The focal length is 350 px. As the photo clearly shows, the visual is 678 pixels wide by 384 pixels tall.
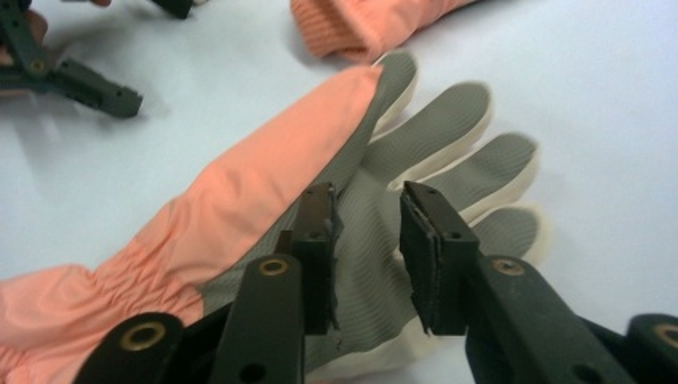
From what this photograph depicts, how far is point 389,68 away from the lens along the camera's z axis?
161mm

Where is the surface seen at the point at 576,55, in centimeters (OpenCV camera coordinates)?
(13.6, -7.9, 19.6)

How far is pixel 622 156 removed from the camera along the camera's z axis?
0.162m

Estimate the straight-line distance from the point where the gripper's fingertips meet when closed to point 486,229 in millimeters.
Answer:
38

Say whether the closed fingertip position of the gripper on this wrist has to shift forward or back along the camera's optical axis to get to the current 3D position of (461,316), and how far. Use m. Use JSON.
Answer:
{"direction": "back", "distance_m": 0.035}

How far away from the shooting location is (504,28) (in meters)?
0.214

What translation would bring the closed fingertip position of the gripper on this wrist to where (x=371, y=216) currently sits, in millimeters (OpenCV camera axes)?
(4, 1, 18)

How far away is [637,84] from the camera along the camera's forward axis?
7.14 inches

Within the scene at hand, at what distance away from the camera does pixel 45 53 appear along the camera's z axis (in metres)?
0.179

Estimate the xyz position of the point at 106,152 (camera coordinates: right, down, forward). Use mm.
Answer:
(-135, -24, 202)

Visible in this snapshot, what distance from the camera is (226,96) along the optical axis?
8.39 inches

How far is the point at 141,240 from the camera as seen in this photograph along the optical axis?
0.158 meters

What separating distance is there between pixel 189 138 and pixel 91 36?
139 millimetres

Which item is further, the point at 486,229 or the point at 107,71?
the point at 107,71

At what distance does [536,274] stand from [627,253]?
0.107m

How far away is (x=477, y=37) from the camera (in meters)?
0.212

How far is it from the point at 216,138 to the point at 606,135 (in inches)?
7.98

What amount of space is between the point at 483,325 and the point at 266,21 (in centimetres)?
24.3

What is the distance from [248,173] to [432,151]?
3.28 inches

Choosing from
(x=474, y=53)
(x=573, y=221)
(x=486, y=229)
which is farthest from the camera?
(x=474, y=53)

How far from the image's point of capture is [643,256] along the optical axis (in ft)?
0.455

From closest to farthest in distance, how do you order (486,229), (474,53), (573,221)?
(486,229) → (573,221) → (474,53)

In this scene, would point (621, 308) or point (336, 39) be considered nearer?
point (621, 308)

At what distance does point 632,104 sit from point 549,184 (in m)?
0.069

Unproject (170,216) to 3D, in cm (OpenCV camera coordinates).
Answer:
(-7.7, 1.1, 15.9)

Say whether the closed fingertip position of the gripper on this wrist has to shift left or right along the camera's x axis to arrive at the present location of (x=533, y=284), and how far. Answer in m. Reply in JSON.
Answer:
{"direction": "right", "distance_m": 0.028}

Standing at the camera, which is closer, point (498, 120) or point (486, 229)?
point (486, 229)
